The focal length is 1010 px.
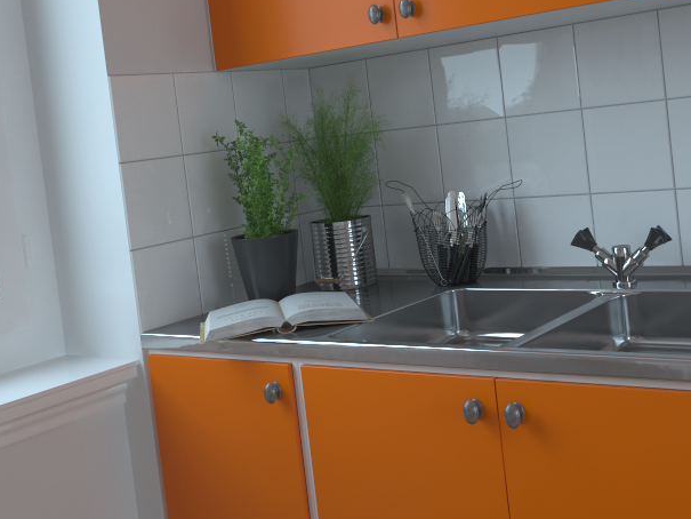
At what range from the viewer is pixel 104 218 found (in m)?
2.18

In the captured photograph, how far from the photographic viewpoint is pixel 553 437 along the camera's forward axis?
161cm

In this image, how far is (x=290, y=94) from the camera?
2.56m

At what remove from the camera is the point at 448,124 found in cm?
240

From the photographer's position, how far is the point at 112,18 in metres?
2.11

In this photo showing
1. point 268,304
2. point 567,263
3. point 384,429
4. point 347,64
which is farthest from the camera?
point 347,64

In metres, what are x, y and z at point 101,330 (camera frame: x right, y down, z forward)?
(-0.54, 0.16, 2.25)

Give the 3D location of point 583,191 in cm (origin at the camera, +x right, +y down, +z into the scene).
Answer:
(52, -15, 222)

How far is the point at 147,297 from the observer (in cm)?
218

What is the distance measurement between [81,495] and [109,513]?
0.09 metres

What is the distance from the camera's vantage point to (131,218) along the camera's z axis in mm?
2150

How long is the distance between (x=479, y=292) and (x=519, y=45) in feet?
1.84

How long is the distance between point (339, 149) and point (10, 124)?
742 millimetres

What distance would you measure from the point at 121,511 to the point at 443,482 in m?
0.83

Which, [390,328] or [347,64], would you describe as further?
[347,64]

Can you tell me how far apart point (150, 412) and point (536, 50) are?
3.79 ft

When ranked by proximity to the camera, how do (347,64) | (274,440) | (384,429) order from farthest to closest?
(347,64)
(274,440)
(384,429)

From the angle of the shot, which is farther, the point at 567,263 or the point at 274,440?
the point at 567,263

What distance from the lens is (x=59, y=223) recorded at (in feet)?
7.48

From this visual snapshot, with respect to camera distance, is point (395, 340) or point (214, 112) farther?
point (214, 112)

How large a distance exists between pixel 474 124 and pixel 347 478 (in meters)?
0.91

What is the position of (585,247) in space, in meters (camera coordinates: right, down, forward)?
(0.50, -0.03, 2.11)

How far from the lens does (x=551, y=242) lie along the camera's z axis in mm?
2293
